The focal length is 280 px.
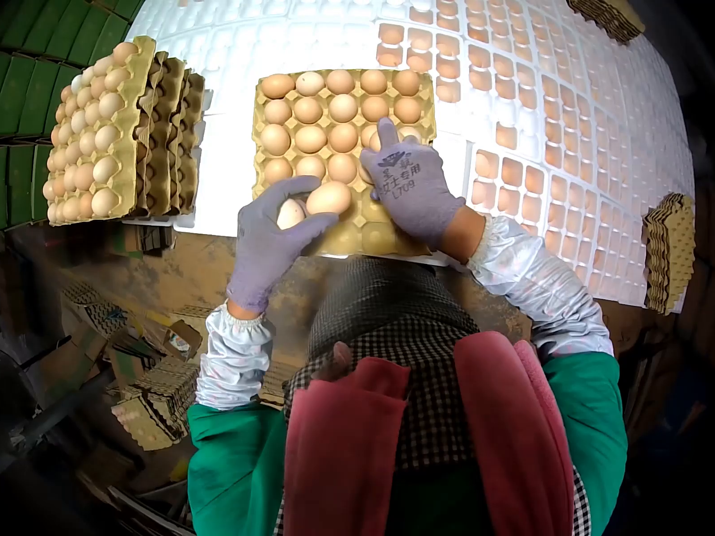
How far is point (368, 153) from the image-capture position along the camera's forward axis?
0.986 ft

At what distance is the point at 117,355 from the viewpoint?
116.3 cm

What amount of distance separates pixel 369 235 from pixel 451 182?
18.5 cm

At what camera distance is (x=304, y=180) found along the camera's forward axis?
26.8 cm

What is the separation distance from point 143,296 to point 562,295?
2010 millimetres

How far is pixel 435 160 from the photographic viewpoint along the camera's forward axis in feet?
0.868

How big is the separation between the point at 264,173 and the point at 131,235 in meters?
1.147

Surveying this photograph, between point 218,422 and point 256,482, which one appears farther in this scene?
point 218,422

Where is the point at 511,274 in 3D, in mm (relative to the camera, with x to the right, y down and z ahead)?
(155, 7, 245)

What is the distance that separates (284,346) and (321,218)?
1.354m

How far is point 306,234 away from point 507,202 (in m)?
0.415

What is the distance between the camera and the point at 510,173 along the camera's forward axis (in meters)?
0.473

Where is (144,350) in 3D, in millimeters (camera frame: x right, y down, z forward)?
(-1350, 545, 1308)

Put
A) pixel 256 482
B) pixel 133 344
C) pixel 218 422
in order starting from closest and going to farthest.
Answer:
1. pixel 256 482
2. pixel 218 422
3. pixel 133 344

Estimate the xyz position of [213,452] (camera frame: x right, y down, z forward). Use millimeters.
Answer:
(-149, 200, 214)

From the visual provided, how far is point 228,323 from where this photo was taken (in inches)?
10.59

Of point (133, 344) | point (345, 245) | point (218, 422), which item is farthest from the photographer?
point (133, 344)

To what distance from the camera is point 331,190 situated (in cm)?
28.7

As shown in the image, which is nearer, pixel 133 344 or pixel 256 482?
pixel 256 482

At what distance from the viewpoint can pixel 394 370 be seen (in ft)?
0.785

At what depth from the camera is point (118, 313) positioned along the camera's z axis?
1387 mm

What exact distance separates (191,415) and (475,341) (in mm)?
338

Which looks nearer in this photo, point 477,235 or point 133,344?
point 477,235
